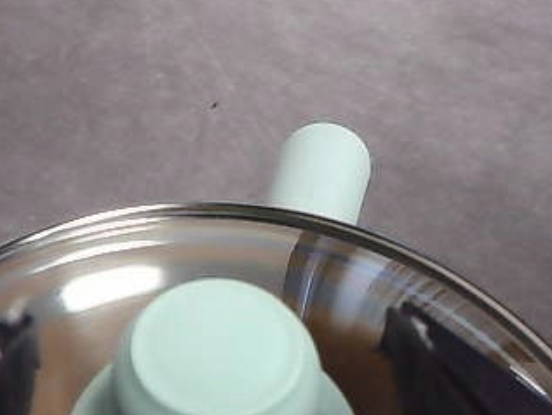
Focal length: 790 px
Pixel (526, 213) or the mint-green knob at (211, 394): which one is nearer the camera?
Pretty sure it's the mint-green knob at (211, 394).
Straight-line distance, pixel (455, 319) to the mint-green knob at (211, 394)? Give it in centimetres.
~8.1 cm
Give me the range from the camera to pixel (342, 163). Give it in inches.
10.2 in or so.
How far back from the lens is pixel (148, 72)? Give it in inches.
Depth: 20.7 in.
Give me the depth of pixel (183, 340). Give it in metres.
Roughly 0.117 m.
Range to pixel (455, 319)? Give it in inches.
That's 7.0 in.
